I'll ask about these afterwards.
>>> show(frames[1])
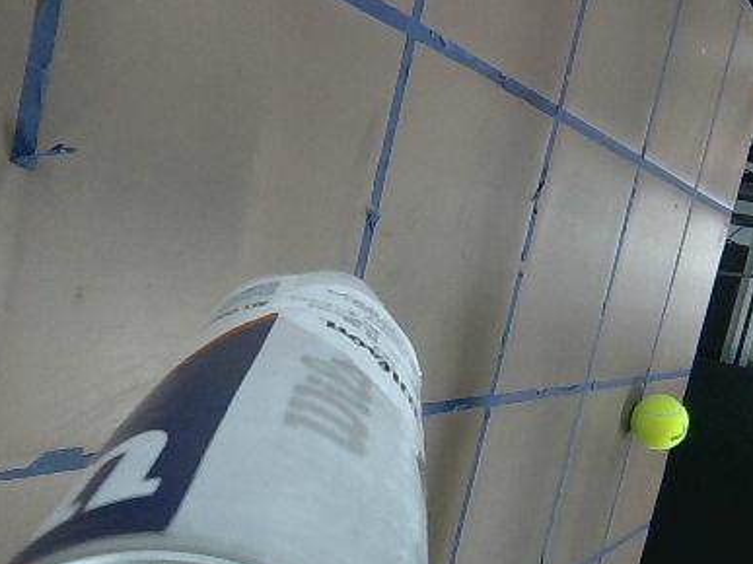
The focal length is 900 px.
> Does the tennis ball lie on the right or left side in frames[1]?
right
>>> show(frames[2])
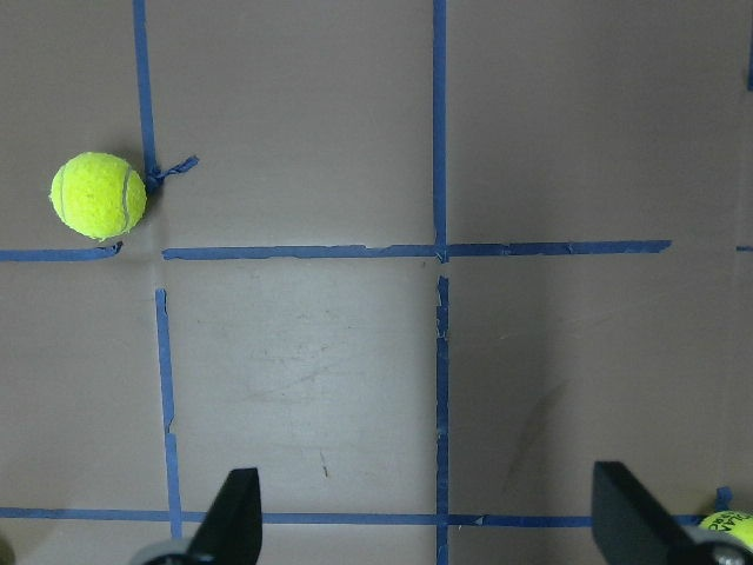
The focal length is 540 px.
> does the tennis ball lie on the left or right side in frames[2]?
left
